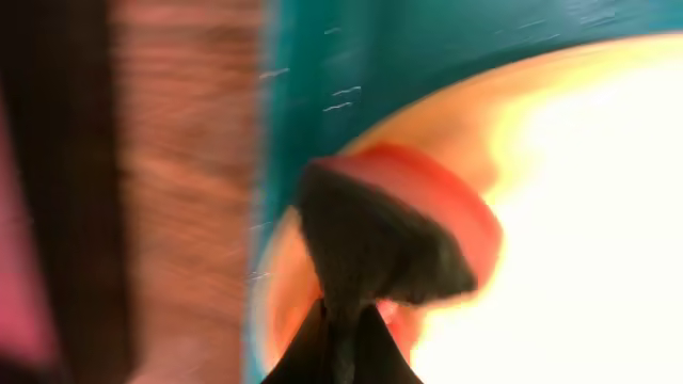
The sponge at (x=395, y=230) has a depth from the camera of 8.9 cm.
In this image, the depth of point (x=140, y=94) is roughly 11.3 cm.
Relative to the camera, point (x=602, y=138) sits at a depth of 8.3 cm.
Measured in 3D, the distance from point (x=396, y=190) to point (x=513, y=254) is 4.1 cm.
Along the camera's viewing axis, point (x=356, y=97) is 9.3 cm out.
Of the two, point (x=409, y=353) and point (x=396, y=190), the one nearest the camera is point (x=396, y=190).
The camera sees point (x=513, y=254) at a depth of 10.0 cm.
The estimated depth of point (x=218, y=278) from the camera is 14.2 cm.
